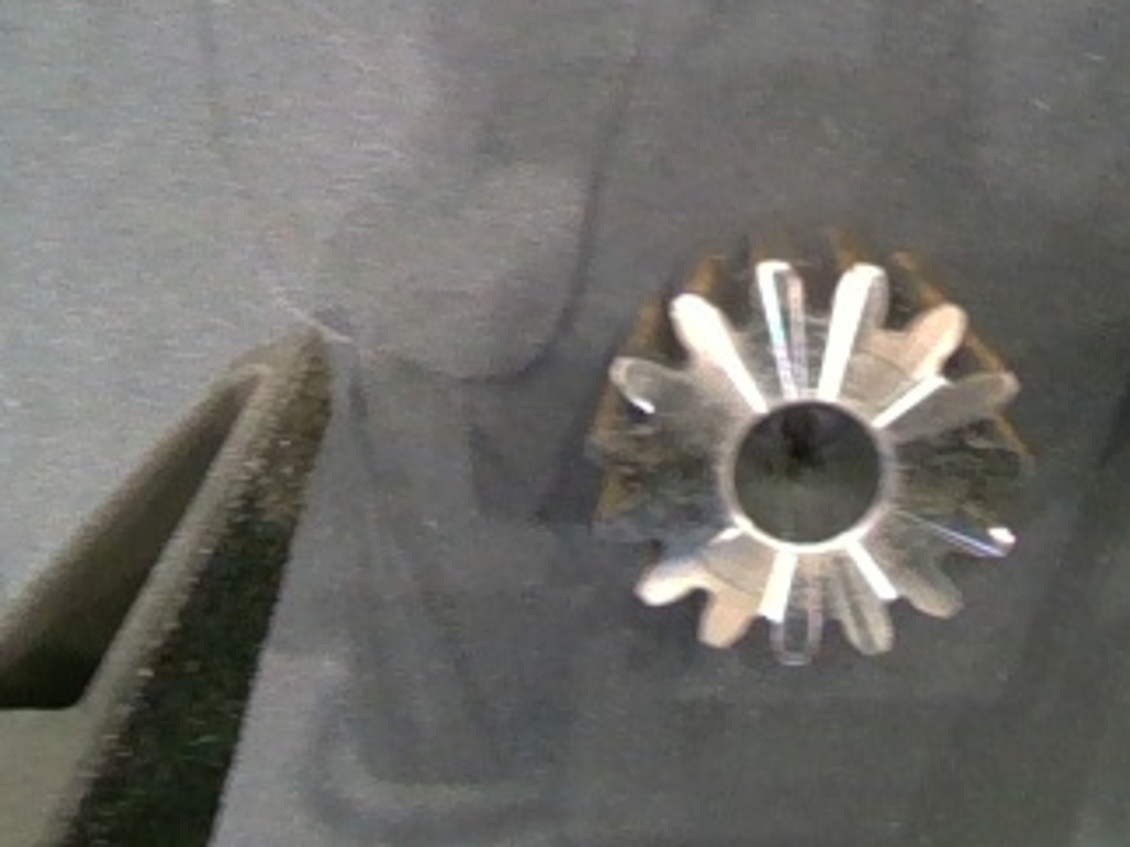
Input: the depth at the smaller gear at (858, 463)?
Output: 10.7 cm.
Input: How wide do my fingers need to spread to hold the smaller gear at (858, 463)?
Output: 3.8 cm.
